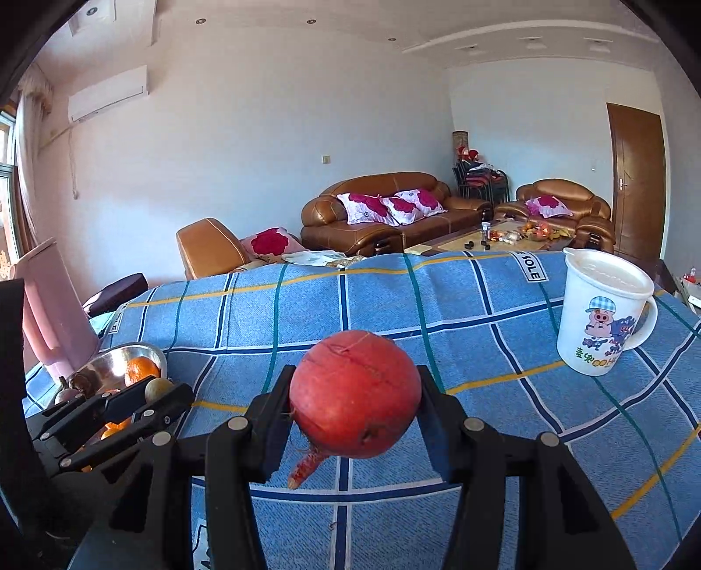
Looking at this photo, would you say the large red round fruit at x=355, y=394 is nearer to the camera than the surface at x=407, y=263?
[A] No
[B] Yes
[B]
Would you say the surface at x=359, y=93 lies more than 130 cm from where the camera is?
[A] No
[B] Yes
[B]
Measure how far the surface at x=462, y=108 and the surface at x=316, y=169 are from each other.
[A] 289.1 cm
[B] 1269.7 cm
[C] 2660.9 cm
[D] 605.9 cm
[A]
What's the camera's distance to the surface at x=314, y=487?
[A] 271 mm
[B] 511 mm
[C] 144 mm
[C]
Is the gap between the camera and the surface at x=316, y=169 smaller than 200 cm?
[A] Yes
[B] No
[B]
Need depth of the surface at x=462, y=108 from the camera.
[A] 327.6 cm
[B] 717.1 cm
[A]
